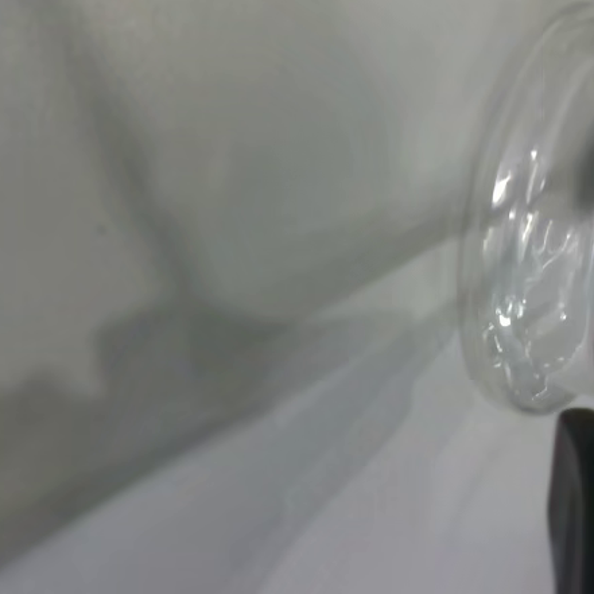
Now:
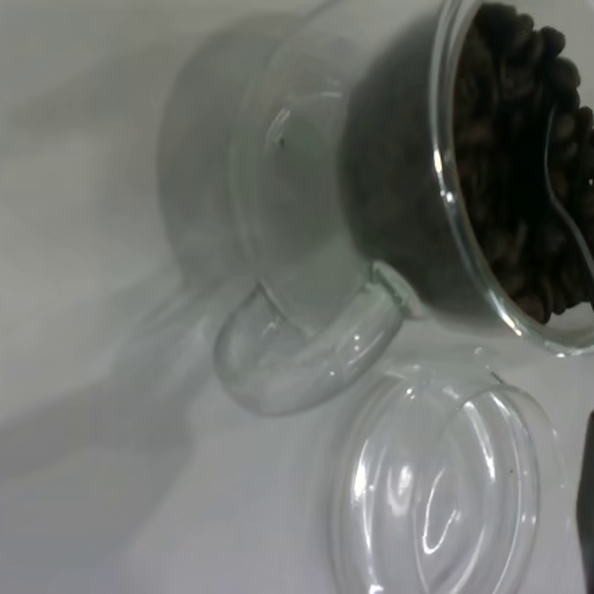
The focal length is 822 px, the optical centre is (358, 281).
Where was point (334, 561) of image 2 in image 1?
[417, 245]
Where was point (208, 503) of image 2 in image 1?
[312, 58]
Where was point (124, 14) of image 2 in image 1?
out of view
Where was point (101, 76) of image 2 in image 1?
out of view
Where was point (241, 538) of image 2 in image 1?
[334, 144]
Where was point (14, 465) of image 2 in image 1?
out of view
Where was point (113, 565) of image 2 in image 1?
[168, 70]
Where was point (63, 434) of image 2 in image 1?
out of view
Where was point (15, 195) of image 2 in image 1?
out of view
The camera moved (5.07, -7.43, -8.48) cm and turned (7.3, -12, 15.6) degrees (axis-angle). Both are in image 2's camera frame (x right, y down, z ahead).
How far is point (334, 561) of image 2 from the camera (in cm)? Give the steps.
Match in image 1: (417, 245)
Lens distortion: small
Without the rotation = (417, 245) rotated by (-7.3, 12, -15.6) degrees = (596, 310)
Parallax in x = 596 - 334 = 262 px
Pixels from centre = 596 - 358 = 238 px
Depth = (focal length * move right - pixels from centre * move ahead) / parallax = (822 * 5.07 - 238 * (-8.48)) / 262 = (4167.54 - (-2018.24)) / 262 = 6185.78 / 262 = 23.6 cm
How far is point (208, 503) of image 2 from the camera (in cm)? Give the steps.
Match in image 1: (312, 58)
Lens distortion: small
Without the rotation = (312, 58) rotated by (-7.3, 12, -15.6) degrees = (439, 163)
Parallax in y = 163 - 503 = -340 px
Pixels from centre = 163 - 281 = -118 px
Depth = (focal length * move down - pixels from centre * move ahead) / parallax = (822 * (-7.43) - (-118) * (-8.48)) / (-340) = (-6107.46 - 1000.64) / (-340) = -7108.1 / (-340) = 20.9 cm
